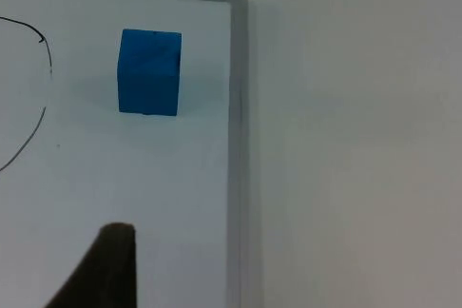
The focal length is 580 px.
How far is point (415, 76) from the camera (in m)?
0.51
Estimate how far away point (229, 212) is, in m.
0.42
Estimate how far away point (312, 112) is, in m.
0.49
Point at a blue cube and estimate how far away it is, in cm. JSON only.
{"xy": [148, 55], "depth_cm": 45.4}
